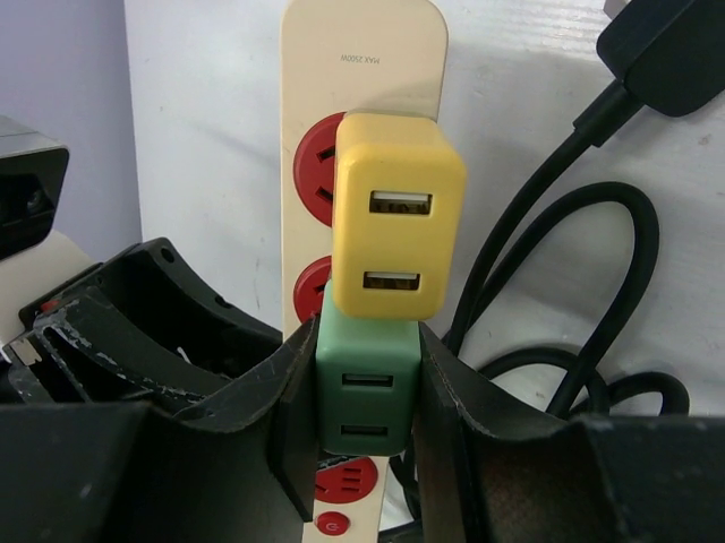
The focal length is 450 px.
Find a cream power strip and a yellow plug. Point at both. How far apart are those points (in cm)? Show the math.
Cream power strip: pixel (354, 53), depth: about 11.6 cm
Yellow plug: pixel (399, 174), depth: about 8.9 cm
Offset across the image: about 3.9 cm
Depth offset = 11.6 - 8.9 = 2.7 cm
Straight-line distance = sqrt(offset across the image^2 + depth offset^2) = sqrt(3.9^2 + 2.7^2) = 4.7 cm
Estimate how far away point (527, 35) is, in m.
0.162
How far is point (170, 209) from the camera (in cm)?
44.7
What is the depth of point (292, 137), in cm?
12.8
